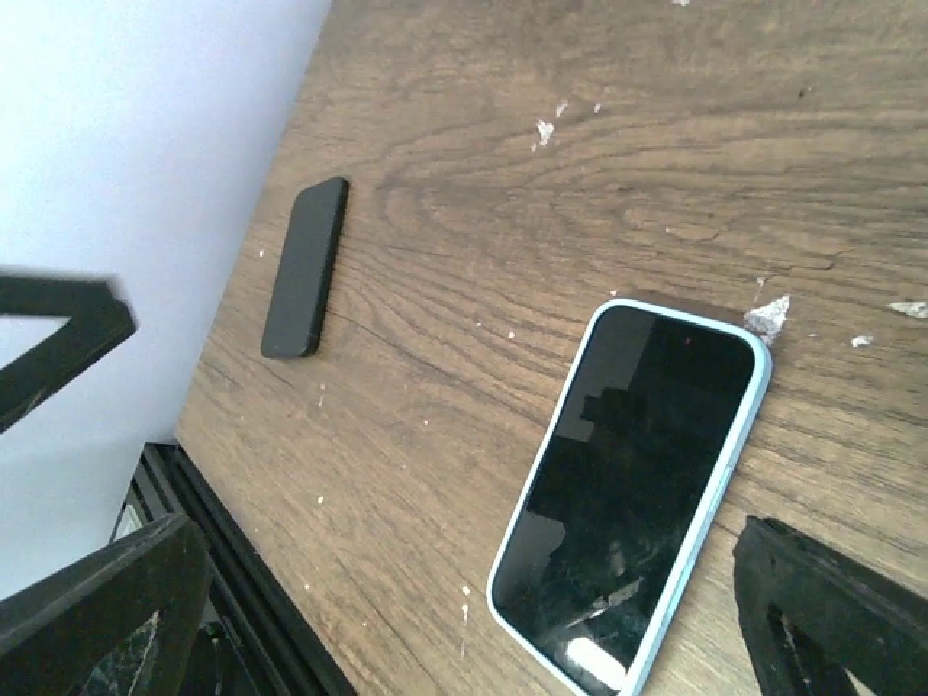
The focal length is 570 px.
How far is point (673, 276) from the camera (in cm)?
24.0
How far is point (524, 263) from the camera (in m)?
0.301
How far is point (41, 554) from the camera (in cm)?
59.7
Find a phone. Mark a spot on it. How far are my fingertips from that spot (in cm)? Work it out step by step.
Where the fingertips would meet: pixel (470, 552), depth ~ 9.5 cm
Phone: pixel (664, 387), depth ~ 21.9 cm
Forward = object depth - fingertip depth = 21.9 - 9.5 = 12.4 cm
Right of the fingertips ~ 7.7 cm
Down from the fingertips ~ -1.9 cm
Total distance = sqrt(forward**2 + right**2 + down**2) = sqrt(12.4**2 + 7.7**2 + (-1.9)**2) = 14.7 cm
